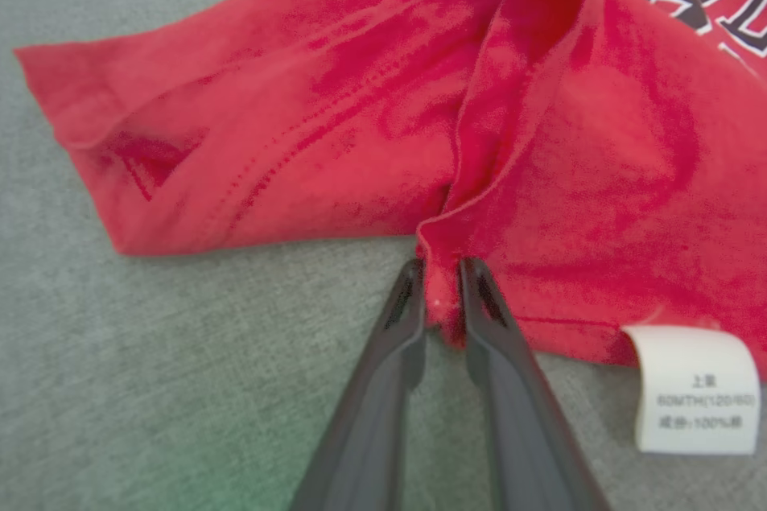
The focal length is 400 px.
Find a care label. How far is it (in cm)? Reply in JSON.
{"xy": [698, 417], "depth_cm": 7.8}
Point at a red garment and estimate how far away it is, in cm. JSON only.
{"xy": [447, 89], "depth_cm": 10.4}
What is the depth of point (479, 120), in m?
0.102
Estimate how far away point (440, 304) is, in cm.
8.6
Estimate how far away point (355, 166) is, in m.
0.094
